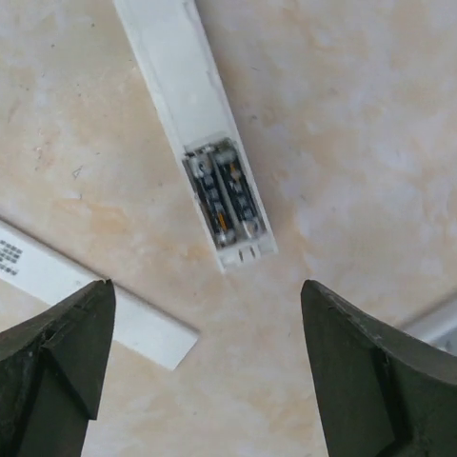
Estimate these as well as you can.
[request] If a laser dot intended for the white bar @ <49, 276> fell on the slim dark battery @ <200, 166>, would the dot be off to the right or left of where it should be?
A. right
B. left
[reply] A. right
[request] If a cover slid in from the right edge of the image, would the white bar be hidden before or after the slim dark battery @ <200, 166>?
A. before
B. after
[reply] B. after
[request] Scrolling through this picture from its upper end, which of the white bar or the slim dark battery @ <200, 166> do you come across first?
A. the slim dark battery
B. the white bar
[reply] A. the slim dark battery
